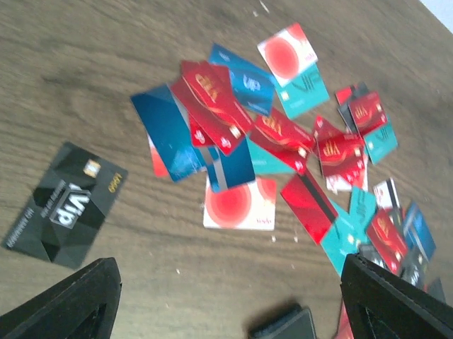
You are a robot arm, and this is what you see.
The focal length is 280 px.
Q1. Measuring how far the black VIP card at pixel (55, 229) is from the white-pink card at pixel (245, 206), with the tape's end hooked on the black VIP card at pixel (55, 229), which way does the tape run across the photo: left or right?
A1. right

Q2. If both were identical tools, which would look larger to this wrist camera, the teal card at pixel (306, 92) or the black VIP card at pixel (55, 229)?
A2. the black VIP card

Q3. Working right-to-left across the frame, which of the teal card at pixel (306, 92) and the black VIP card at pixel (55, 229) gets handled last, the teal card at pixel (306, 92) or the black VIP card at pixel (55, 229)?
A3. the black VIP card

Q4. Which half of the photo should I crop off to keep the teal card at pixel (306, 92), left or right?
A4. left

